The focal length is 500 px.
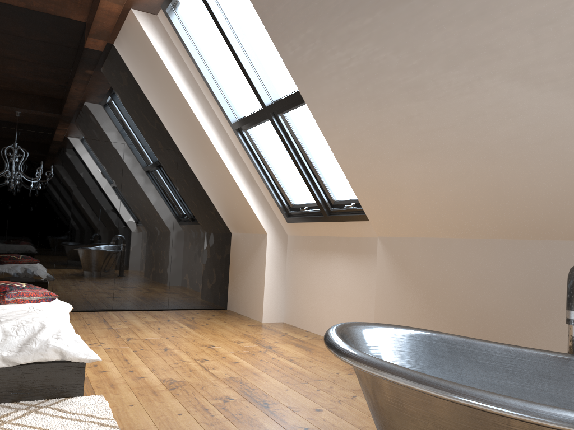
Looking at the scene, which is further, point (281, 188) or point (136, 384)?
point (281, 188)

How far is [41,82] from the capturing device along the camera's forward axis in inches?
220

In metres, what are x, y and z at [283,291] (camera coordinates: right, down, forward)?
(-0.04, 0.89, 5.72)

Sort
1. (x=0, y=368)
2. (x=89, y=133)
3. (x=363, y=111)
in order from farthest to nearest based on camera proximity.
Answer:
1. (x=89, y=133)
2. (x=363, y=111)
3. (x=0, y=368)

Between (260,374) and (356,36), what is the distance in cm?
227

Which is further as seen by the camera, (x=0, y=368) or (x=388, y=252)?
(x=388, y=252)

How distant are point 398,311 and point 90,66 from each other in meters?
4.54

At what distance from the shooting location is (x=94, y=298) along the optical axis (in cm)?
579

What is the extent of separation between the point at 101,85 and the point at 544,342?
17.4 feet

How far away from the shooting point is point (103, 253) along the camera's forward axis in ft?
19.2

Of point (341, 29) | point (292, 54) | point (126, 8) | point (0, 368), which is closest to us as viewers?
point (0, 368)

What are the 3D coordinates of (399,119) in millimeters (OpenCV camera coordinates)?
(671, -571, 2968)

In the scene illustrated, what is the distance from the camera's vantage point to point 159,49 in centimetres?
512

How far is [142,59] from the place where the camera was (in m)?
5.54

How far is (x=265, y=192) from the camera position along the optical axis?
5.58 m

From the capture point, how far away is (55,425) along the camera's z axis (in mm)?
2295

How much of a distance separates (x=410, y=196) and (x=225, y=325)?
9.25 ft

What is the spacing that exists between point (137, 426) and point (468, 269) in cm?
208

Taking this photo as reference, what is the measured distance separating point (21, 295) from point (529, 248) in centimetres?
322

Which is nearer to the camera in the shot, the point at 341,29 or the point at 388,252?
the point at 341,29

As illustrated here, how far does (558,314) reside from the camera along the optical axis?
8.36 ft

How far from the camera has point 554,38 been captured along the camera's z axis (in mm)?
2018

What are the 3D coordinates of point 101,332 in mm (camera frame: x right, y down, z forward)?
(-1700, 1079, 4547)
